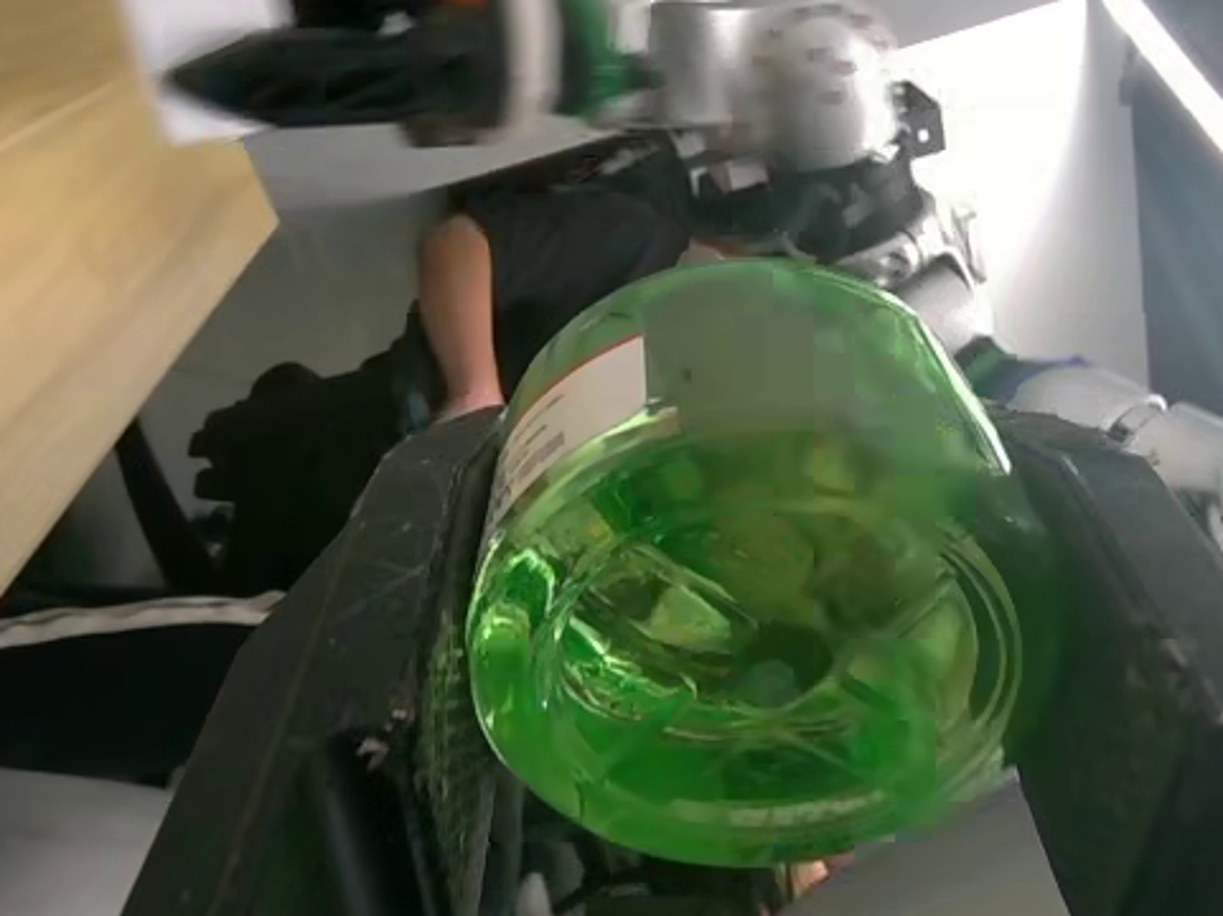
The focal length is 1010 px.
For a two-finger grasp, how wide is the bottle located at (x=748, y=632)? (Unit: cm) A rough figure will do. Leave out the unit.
4
